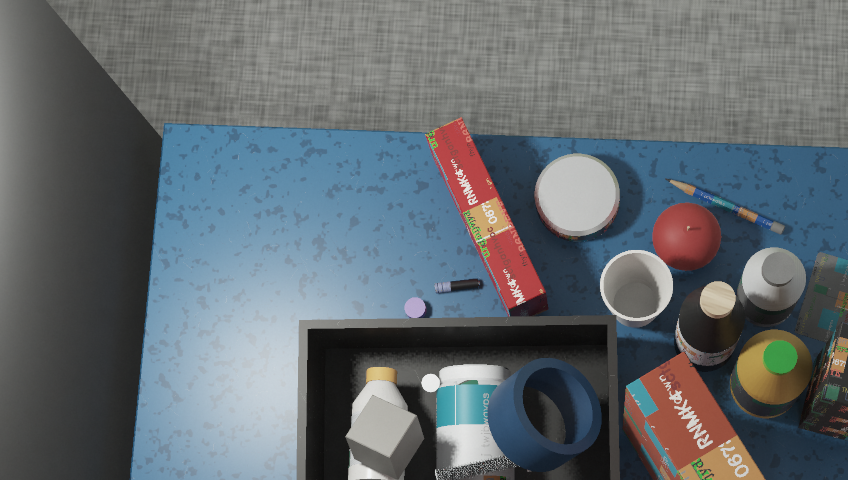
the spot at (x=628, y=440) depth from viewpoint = 185 cm
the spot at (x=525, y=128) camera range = 288 cm
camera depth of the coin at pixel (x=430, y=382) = 182 cm
